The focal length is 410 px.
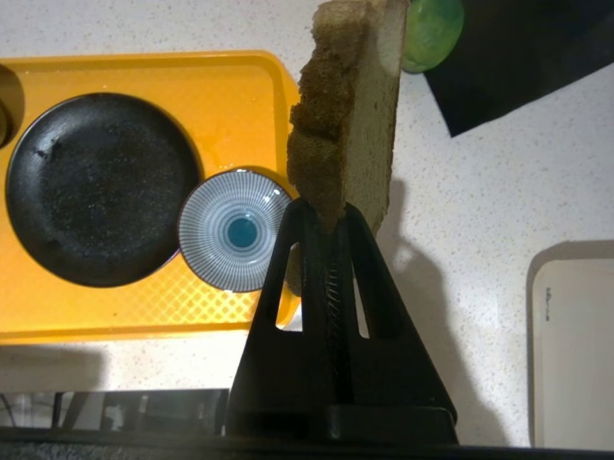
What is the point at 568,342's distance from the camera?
1.320ft

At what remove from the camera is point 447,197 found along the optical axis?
47.3 centimetres

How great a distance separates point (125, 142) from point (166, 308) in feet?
0.604

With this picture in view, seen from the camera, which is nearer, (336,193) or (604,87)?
(336,193)

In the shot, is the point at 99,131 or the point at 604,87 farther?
the point at 604,87

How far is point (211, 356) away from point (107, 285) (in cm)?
13.4

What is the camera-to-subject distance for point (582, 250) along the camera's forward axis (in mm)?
486

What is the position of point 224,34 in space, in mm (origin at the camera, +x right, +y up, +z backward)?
(-91, 217, -455)

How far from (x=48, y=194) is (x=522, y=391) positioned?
1.849 ft

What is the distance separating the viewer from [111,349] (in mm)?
438

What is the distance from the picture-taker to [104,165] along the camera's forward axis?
1.419 ft

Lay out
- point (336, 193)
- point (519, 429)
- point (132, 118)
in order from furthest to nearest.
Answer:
point (519, 429)
point (132, 118)
point (336, 193)

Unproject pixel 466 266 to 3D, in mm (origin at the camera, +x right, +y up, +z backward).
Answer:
(178, -41, -473)

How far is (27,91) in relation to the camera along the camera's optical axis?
1.423ft

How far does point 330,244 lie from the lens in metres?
0.105

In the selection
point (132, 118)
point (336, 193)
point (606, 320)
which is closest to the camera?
point (336, 193)

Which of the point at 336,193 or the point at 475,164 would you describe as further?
the point at 475,164

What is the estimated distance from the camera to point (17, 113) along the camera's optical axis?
1.416ft

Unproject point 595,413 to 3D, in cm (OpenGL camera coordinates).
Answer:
(25.0, -15.9, -37.1)

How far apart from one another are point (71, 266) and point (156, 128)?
0.561 feet

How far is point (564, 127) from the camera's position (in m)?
0.488

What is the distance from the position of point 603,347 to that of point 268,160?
0.353 metres

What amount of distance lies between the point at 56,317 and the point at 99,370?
2.91 inches
